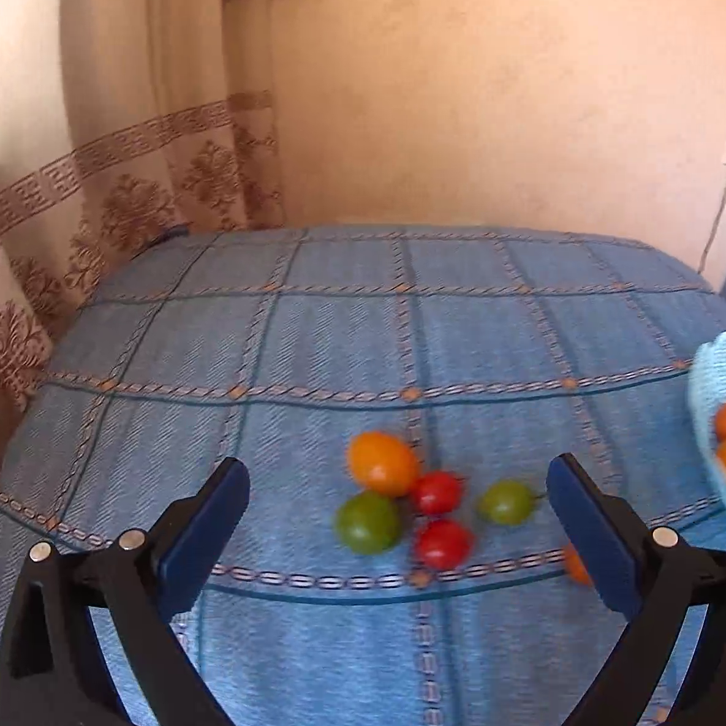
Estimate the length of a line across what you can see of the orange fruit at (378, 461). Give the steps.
Physical size ~ 4.1 cm
Edges: (348, 449), (417, 476)
Size in pixels = sqrt((417 - 348)**2 + (476 - 449)**2) = 74 px
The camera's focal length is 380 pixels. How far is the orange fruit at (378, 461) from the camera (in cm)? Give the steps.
Distance = focal length * physical size / size in pixels = 380 * 4.1 / 74 = 21.1 cm
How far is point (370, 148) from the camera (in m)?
0.921
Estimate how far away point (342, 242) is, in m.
0.441
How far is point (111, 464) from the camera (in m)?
0.201
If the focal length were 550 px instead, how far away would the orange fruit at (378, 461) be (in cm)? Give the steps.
Distance = focal length * physical size / size in pixels = 550 * 4.1 / 74 = 30.5 cm
